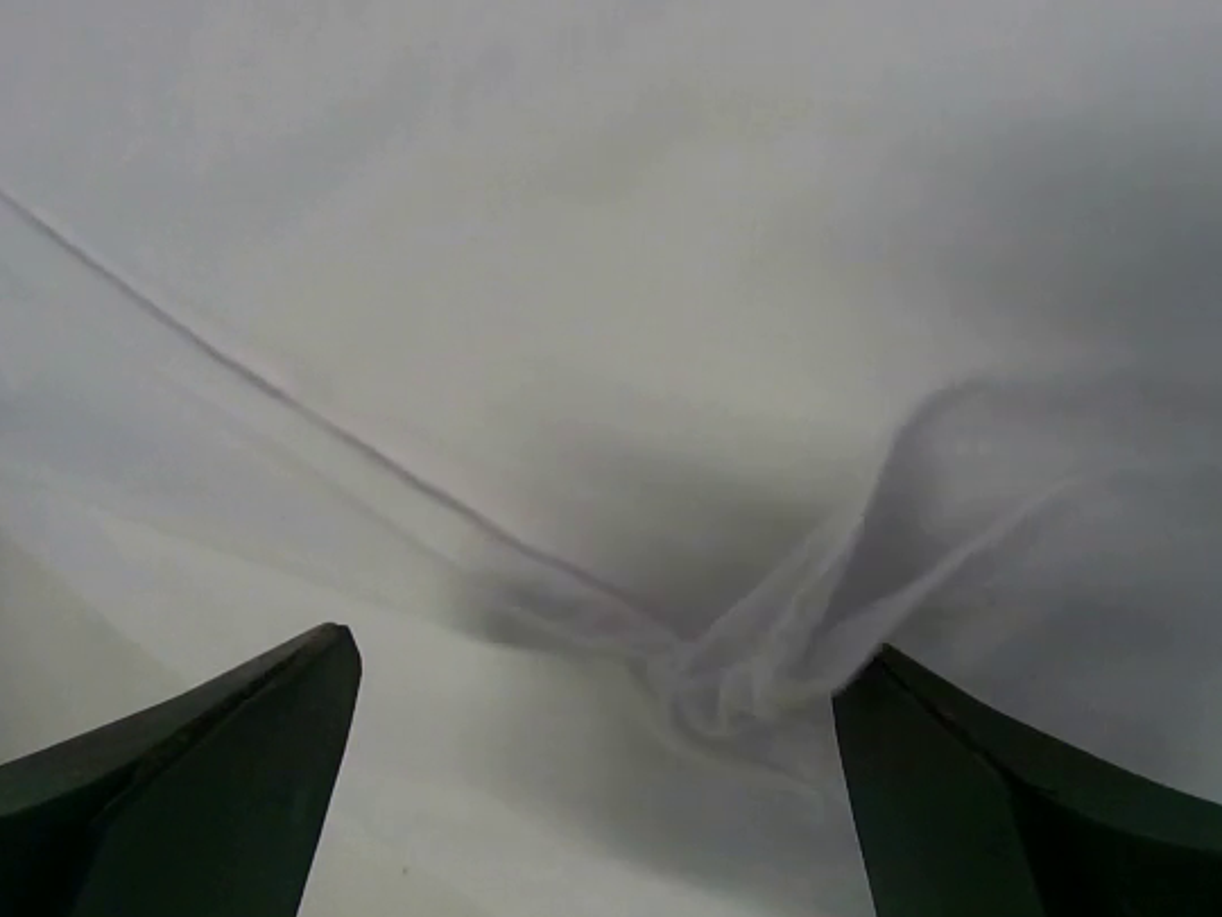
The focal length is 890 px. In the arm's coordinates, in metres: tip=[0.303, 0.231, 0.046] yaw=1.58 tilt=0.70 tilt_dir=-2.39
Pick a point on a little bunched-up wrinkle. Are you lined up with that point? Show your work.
Little bunched-up wrinkle: at (723, 671)
Where the gripper would land if it went straight down: (671, 584)
Offset right in the image: about 0.012 m
Offset up in the image: about -0.017 m
Image right, in the arm's axes = (cos(yaw), sin(yaw)) = (cos(1.58), sin(1.58)) = (-0.009, 1.000)
Image up, in the arm's axes = (-sin(yaw), cos(yaw)) = (-1.000, -0.009)
Move = offset right * image right + offset up * image up = 0.012 * (-0.009, 1.000) + (-0.017) * (-1.000, -0.009) = (0.017, 0.012) m
Target = tip + move = (0.303, 0.231) + (0.017, 0.012) = (0.320, 0.243) m
Distance to move = sqrt(0.017^2 + 0.012^2) = 0.021 m
Lined up (within 0.02 m)? 0.021 >= 0.02, so no
